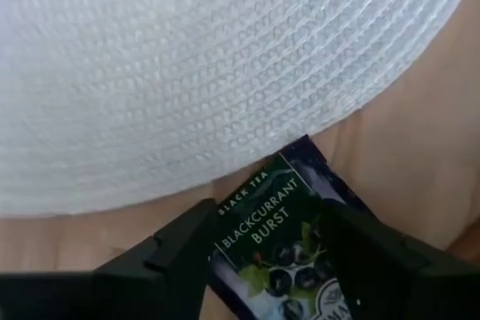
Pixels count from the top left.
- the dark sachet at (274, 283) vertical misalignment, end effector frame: down by 1.8 centimetres
